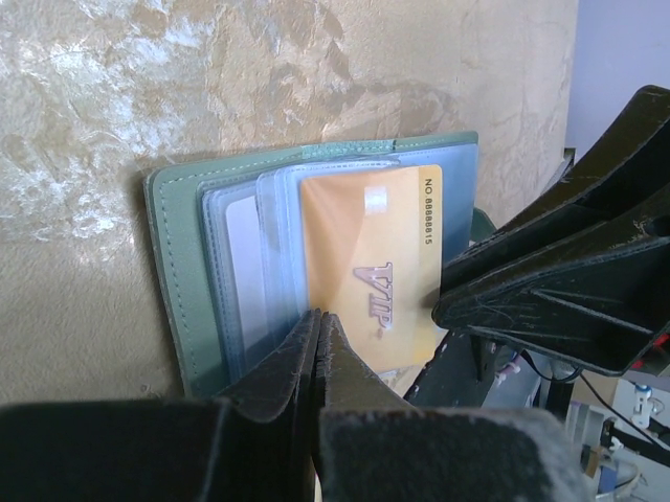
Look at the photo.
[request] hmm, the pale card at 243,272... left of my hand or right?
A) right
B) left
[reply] B
